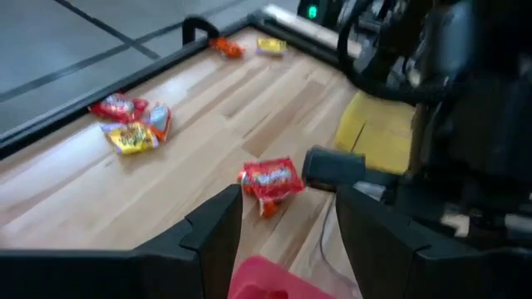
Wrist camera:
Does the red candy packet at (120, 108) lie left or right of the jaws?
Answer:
left
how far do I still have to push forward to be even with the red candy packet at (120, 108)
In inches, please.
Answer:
around 13.6in
